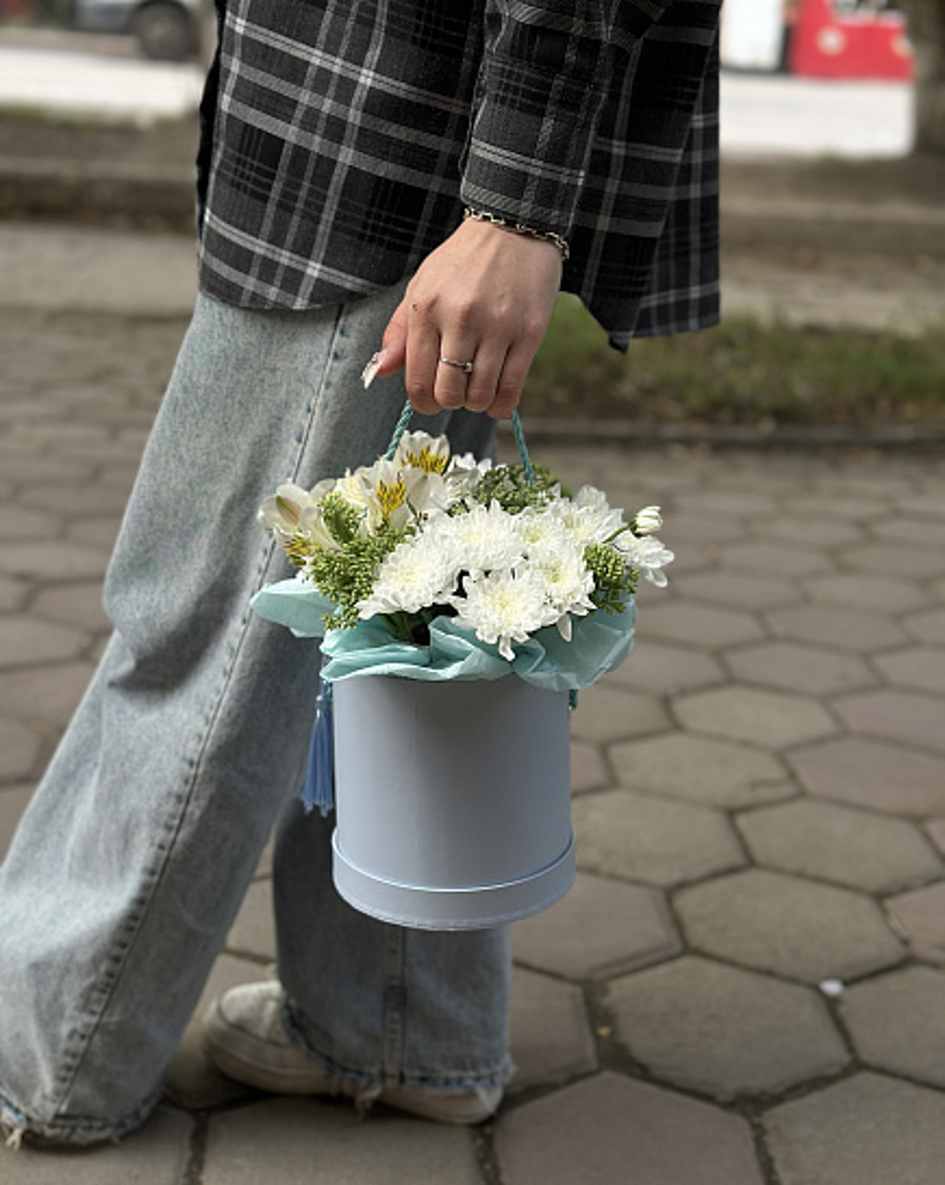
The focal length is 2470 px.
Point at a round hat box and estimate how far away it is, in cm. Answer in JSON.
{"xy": [450, 801], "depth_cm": 158.1}
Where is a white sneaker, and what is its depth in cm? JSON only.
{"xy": [294, 1073], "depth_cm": 191.4}
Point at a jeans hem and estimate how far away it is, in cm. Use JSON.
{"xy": [381, 1081], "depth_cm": 188.8}
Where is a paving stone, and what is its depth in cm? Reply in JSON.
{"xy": [724, 1029], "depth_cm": 205.6}
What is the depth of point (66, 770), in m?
1.844
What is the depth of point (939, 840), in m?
2.445
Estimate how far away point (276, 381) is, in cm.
167.9
